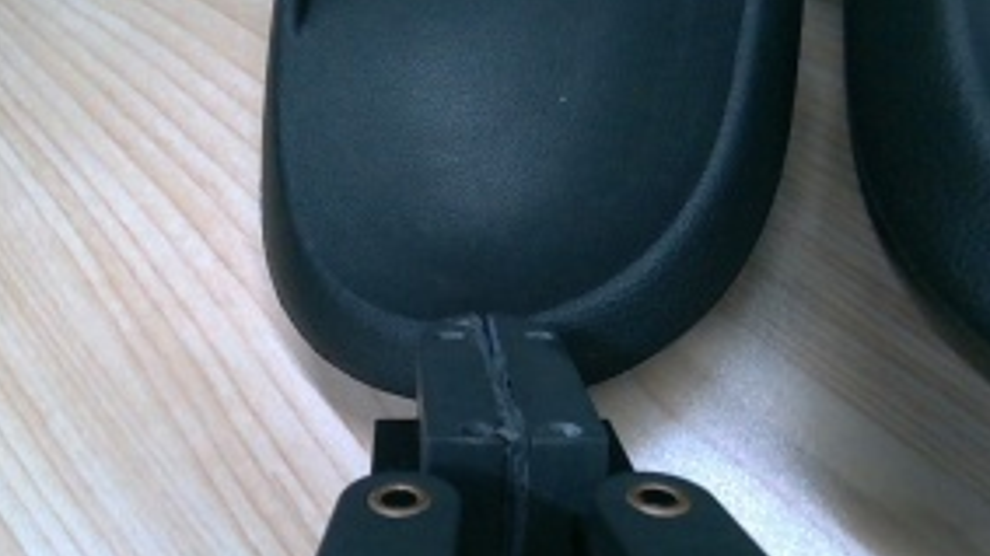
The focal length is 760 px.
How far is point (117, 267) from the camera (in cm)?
16.3
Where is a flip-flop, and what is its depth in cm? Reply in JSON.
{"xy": [533, 68], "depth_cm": 11.6}
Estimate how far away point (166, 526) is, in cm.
13.3
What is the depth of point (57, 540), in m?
0.136
